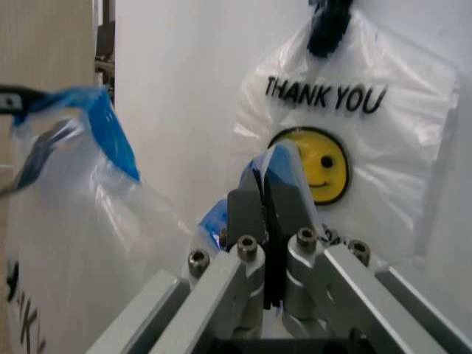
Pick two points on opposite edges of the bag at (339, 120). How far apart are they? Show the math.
Physical size ≈ 29.2 cm
Edge pixels: (246, 78), (439, 165)
Size in the image = sqrt((439 - 246)^2 + (165 - 78)^2) = 212 px
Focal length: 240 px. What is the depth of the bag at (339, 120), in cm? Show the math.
Distance = focal length * physical size / size in the image = 240 * 29.2 / 212 = 33.1 cm
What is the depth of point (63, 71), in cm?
170.7
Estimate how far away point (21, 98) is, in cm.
22.8
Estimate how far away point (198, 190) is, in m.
0.579
